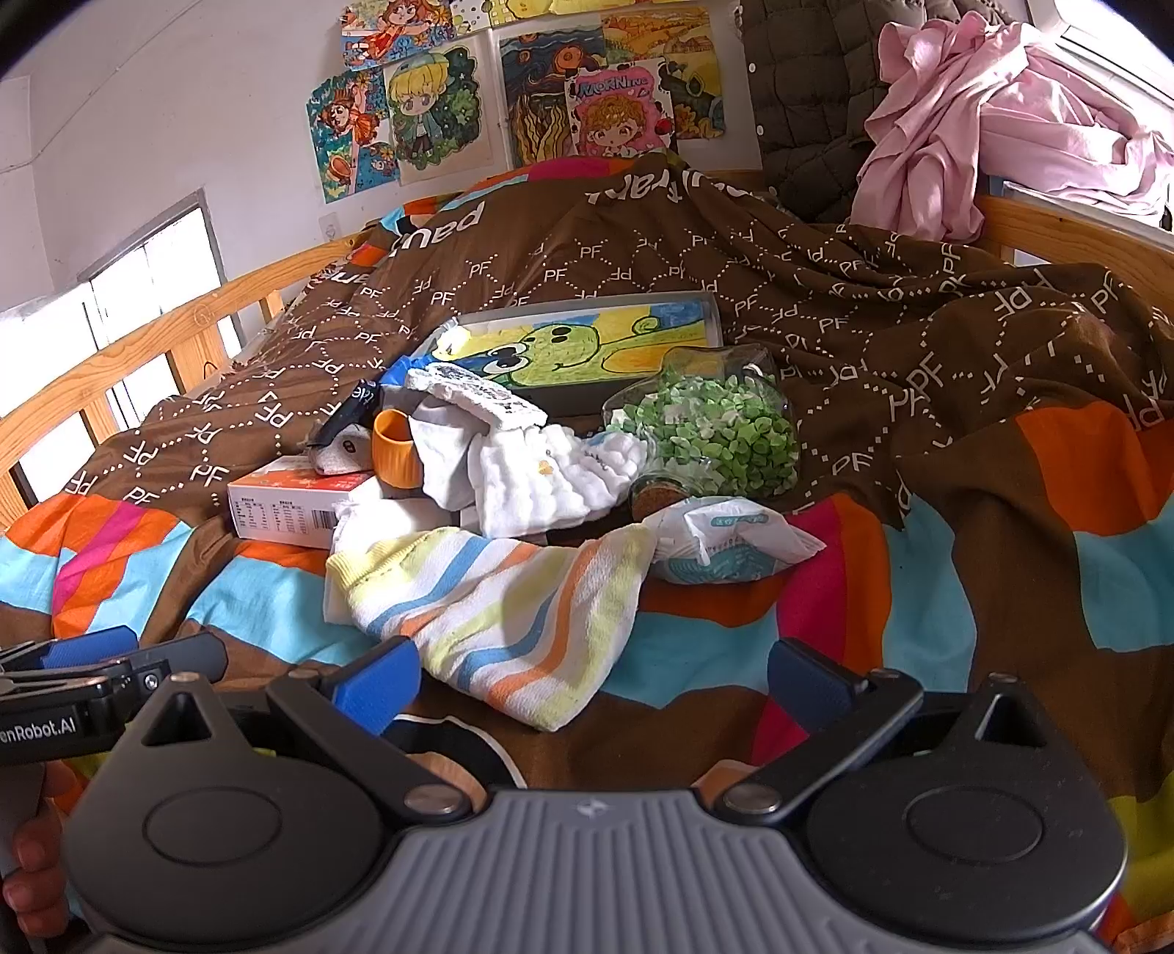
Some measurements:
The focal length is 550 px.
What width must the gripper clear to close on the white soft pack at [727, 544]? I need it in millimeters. About 43 mm.
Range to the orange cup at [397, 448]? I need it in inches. About 13.3 in.
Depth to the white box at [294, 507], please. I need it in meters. About 0.342 m.
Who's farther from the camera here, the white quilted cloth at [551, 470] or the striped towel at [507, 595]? The white quilted cloth.
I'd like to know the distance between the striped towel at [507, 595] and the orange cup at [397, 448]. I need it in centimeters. About 13.1 cm.
